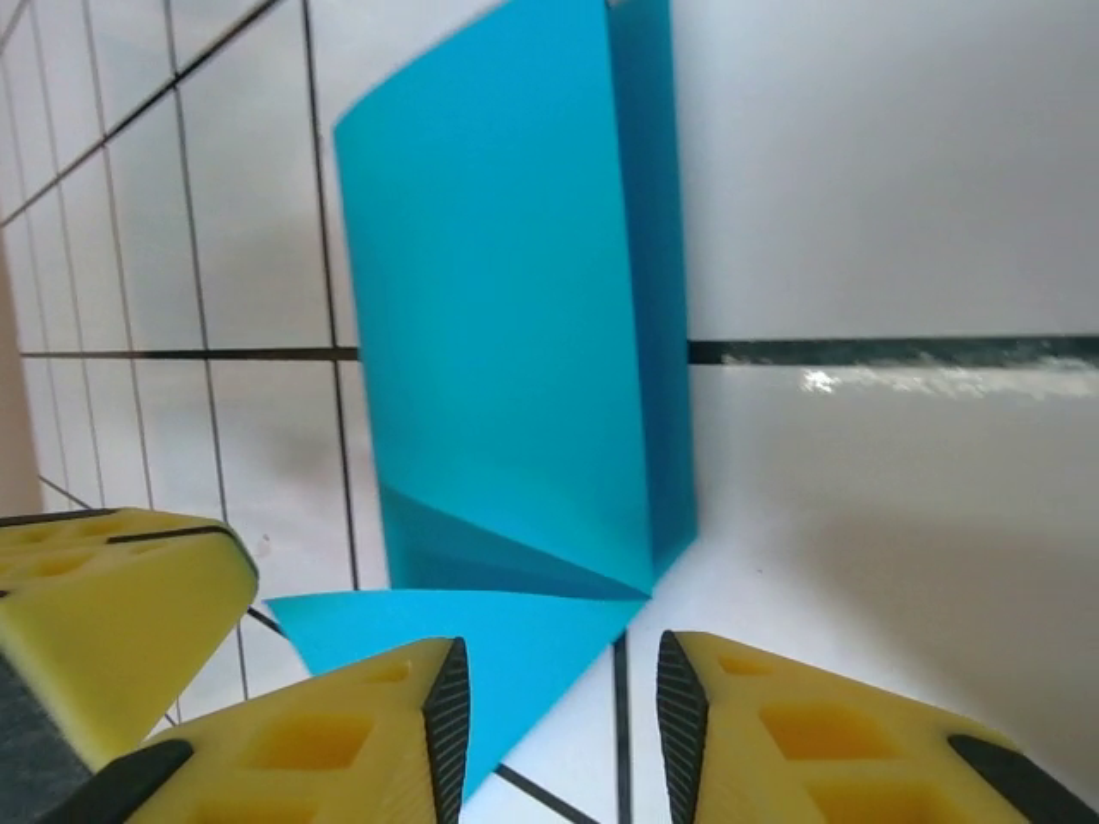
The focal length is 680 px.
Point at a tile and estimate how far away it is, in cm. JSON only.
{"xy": [249, 155], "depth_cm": 21.3}
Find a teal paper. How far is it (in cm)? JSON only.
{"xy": [528, 642], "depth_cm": 13.9}
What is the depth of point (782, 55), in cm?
9.4
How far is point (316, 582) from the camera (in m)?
0.220
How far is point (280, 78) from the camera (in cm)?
19.3
